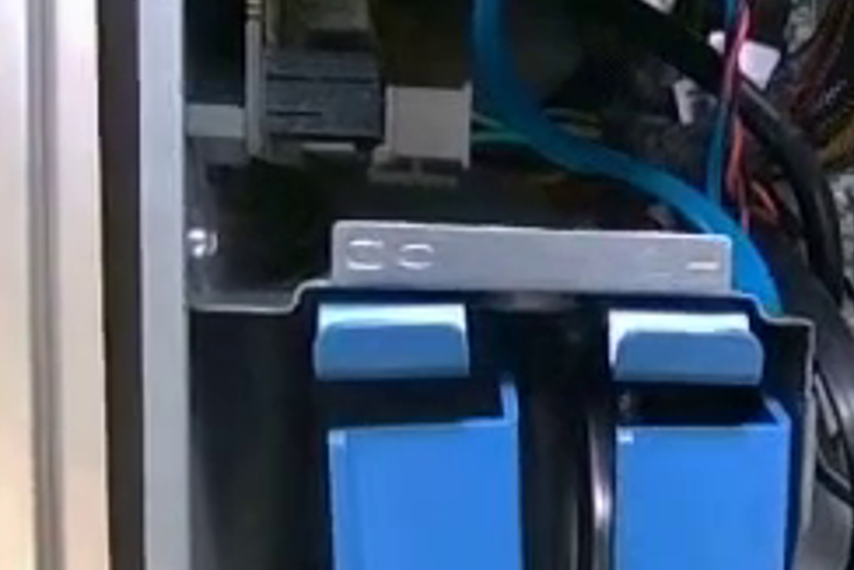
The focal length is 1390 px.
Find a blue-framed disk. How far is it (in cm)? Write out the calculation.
Pixel: (705, 519)
Opposite edges: (615, 478), (794, 475)
Span in pixels = sqrt((794 - 615)**2 + (478 - 475)**2) = 179 px
Real span ~ 2.1 cm
Distance = focal length * real span / span in pixels = 1390 * 2.1 / 179 = 16.3 cm
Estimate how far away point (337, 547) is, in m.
0.152
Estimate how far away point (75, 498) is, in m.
0.299
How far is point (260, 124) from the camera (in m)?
0.158
